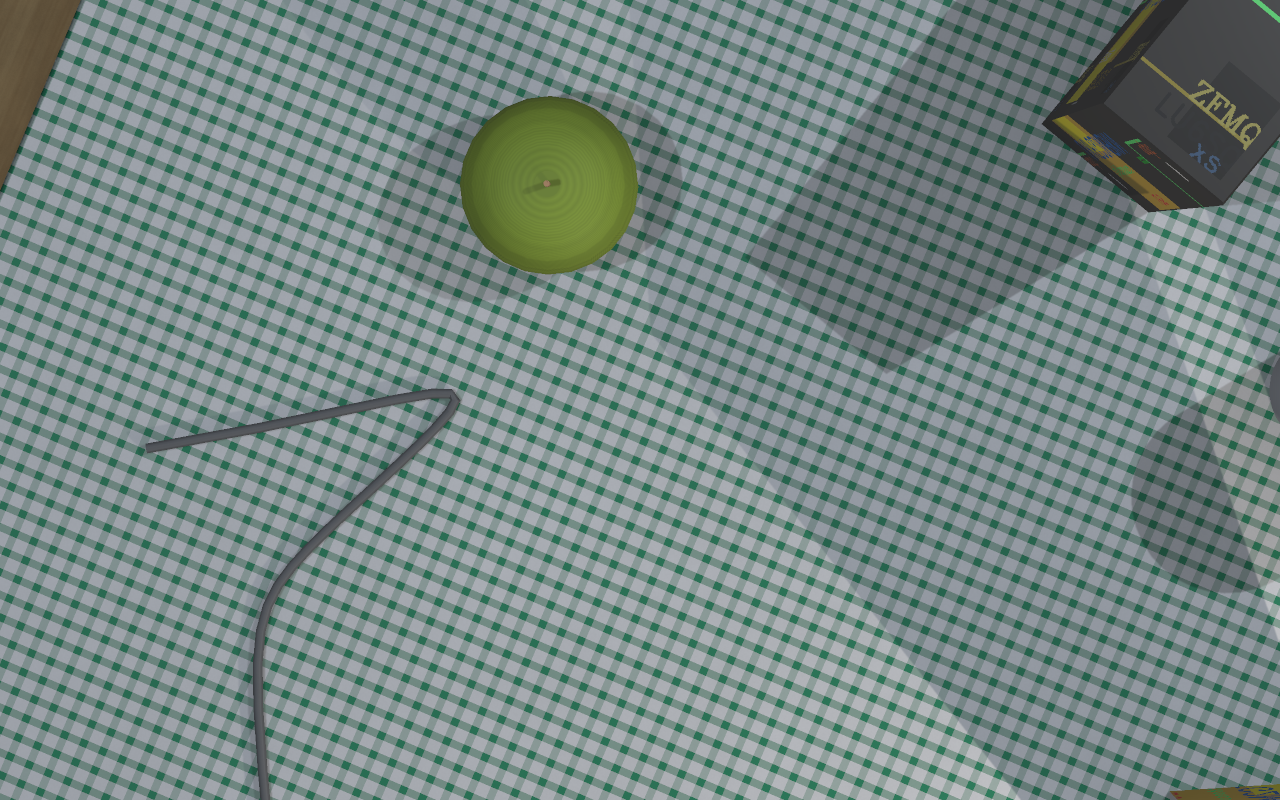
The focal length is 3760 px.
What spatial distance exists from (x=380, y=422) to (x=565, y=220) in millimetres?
132

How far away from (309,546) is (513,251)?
159mm

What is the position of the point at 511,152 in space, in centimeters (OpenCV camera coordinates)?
(-5.2, -9.9, 151.1)

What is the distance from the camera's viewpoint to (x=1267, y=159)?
1.574 m

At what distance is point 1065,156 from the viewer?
157.4 centimetres

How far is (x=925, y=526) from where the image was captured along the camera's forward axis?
1580 millimetres

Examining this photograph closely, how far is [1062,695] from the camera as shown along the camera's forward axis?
158.3cm

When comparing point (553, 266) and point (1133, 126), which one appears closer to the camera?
point (1133, 126)

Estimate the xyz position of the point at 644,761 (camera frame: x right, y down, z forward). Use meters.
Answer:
(0.002, 0.152, 1.584)

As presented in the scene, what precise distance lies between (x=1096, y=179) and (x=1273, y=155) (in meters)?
0.075

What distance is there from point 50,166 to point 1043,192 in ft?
1.363

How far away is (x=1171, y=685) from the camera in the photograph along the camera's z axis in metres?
1.582

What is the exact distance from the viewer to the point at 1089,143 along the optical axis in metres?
1.508

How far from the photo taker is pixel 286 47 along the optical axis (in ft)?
5.160

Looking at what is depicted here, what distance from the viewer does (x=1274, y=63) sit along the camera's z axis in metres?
1.368

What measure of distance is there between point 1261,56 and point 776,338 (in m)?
0.286

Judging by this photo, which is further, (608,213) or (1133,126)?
(608,213)

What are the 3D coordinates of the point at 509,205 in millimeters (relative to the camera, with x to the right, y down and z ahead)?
(-52, -78, 1511)

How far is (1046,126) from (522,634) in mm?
305

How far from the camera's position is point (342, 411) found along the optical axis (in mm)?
1574
